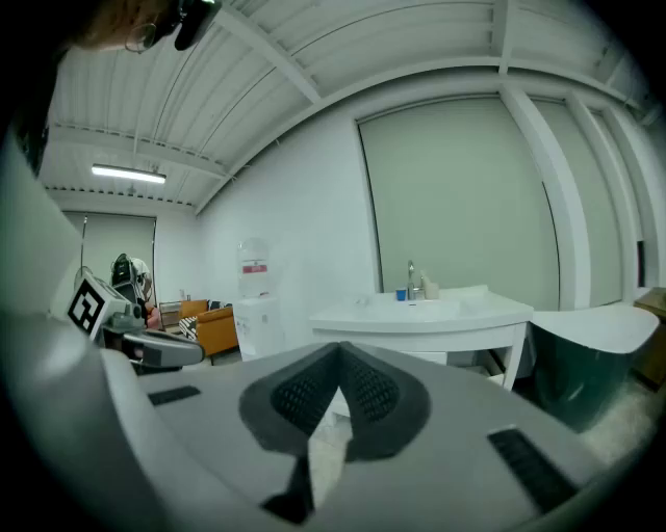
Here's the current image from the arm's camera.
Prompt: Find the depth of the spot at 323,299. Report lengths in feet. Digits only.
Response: 4.4

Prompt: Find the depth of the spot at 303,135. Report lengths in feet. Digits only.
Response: 5.0

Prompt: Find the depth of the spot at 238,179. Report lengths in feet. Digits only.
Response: 7.4

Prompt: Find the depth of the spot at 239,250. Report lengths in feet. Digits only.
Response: 3.8

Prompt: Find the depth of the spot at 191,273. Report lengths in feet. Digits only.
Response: 10.1

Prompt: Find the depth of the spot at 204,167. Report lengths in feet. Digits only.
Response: 6.1

